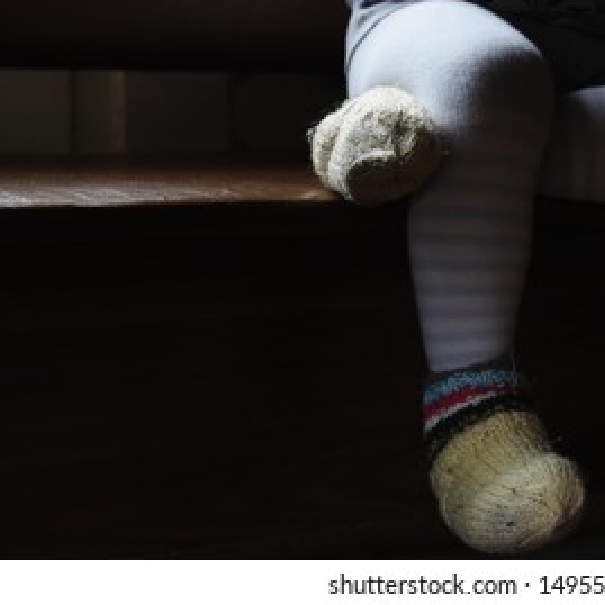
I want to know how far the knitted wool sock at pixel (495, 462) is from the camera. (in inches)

45.4 in.

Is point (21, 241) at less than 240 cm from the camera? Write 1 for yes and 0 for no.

1

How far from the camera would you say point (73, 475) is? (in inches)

46.6 in.

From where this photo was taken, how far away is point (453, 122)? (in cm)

117.8 cm.

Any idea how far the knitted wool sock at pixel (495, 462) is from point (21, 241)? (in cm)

26.3 cm.

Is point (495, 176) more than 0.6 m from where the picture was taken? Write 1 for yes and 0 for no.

1

